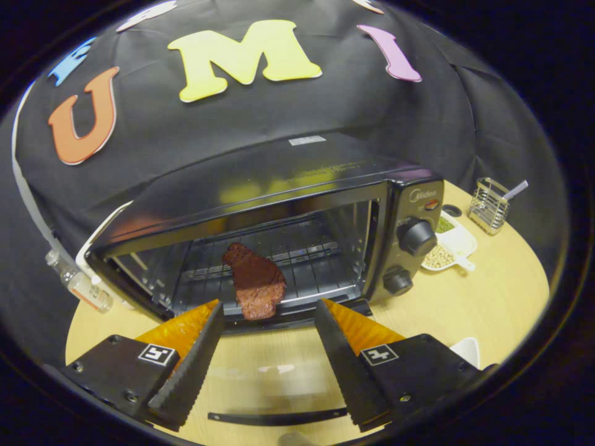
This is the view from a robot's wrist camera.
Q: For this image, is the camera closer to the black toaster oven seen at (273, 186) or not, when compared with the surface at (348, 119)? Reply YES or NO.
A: YES
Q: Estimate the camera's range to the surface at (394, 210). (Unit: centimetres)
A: 13.6
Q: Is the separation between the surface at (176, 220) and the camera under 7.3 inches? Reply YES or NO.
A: YES
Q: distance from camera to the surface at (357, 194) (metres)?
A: 0.127
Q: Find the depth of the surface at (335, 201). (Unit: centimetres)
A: 12.7
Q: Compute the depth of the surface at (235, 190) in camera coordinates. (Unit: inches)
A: 5.9
